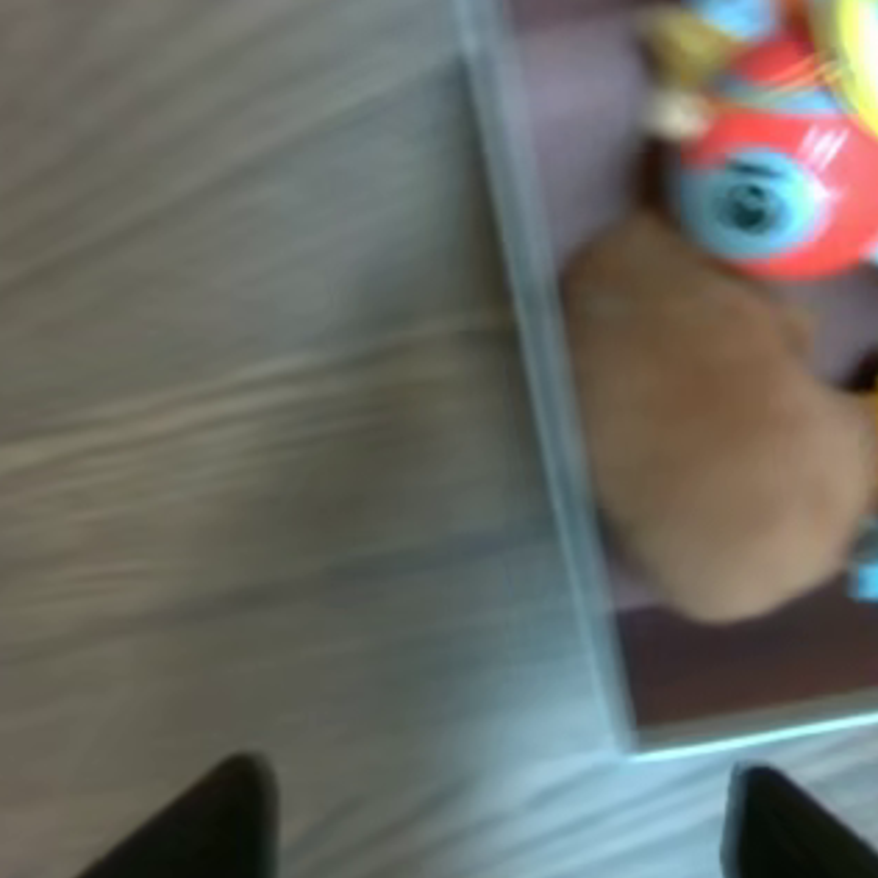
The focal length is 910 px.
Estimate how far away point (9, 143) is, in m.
0.278
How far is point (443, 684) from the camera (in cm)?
32.3
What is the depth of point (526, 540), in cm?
30.9
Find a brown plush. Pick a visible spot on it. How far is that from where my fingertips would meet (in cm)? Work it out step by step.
Where the fingertips would meet: pixel (499, 796), depth ≈ 9.5 cm
Brown plush: pixel (734, 448), depth ≈ 21.1 cm
Ahead = object depth - fingertip depth = 21.1 - 9.5 = 11.6 cm
Right of the fingertips ≈ 5.4 cm
Down from the fingertips ≈ -4.0 cm
Distance = √(ahead² + right² + down²) = √(11.6² + 5.4² + (-4.0)²) = 13.4 cm
